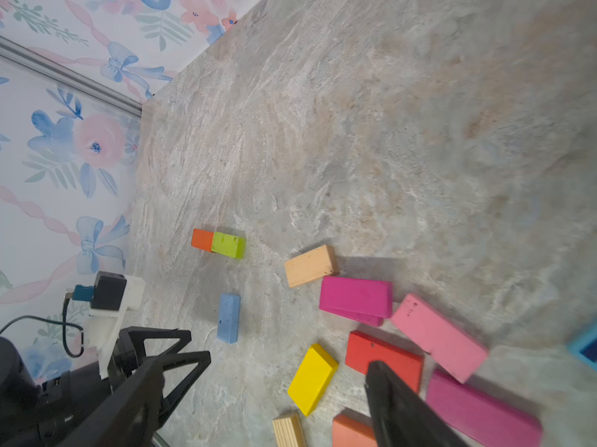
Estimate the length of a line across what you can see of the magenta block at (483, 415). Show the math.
True span ≈ 3.1 cm
Edge pixels: (472, 438), (492, 398)
Span in pixels = √((492 − 472)² + (438 − 398)²) = 45 px
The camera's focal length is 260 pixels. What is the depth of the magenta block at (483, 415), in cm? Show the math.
Depth = focal length × true span ÷ span in pixels = 260 × 3.1 ÷ 45 = 17.9 cm
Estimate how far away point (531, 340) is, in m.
0.177
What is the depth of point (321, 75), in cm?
32.6
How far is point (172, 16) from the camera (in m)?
0.496
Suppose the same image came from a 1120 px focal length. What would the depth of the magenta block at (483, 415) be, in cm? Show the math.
Depth = focal length × true span ÷ span in pixels = 1120 × 3.1 ÷ 45 = 77.2 cm
